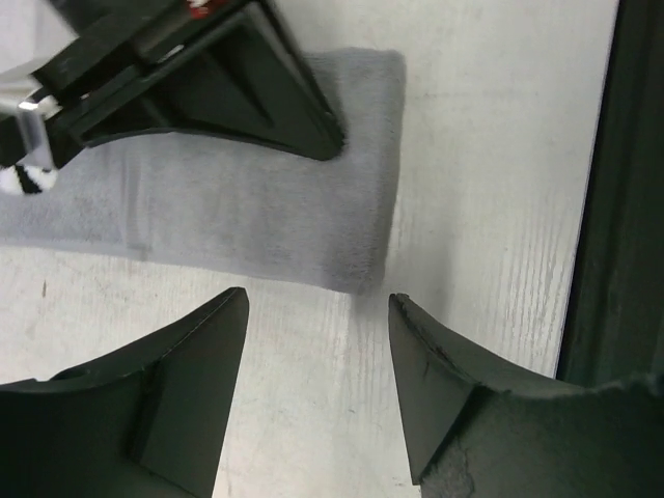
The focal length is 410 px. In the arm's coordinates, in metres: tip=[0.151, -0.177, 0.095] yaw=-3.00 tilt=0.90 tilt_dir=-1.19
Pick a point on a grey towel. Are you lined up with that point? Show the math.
Grey towel: at (181, 199)
Where the gripper would land if it went straight down: (365, 282)
Error right in the image ~ -0.119 m
Error up in the image ~ 0.048 m
Image right, in the arm's axes = (cos(yaw), sin(yaw)) = (cos(-3.00), sin(-3.00)) = (-0.990, -0.141)
Image up, in the arm's axes = (-sin(yaw), cos(yaw)) = (0.141, -0.990)
Move = error right * image right + error up * image up = -0.119 * (-0.990, -0.141) + 0.048 * (0.141, -0.990) = (0.125, -0.031) m
Target = tip + move = (0.151, -0.177) + (0.125, -0.031) = (0.276, -0.208) m
Length of the move = sqrt(0.125**2 + (-0.031)**2) = 0.129 m
Lined up (within 0.02 m)? 0.129 >= 0.02, so no
